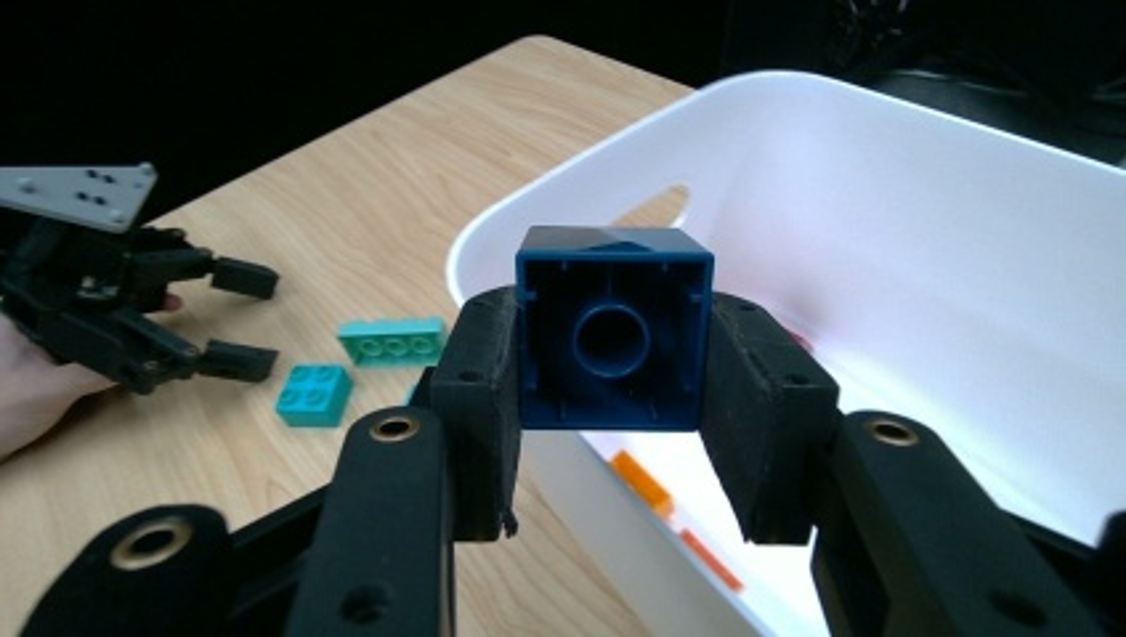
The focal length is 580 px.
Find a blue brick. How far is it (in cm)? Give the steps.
Location: (314, 394)
Opposite edges: (280, 395), (349, 395)
Size in pixels = 349 - 280 = 69 px
Physical size ~ 3.7 cm
Distance = focal length * physical size / size in pixels = 580 * 3.7 / 69 = 31.1 cm
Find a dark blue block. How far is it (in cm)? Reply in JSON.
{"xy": [612, 282], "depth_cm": 10.6}
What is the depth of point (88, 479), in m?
0.33
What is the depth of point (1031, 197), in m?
0.20
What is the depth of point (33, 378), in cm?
31.9
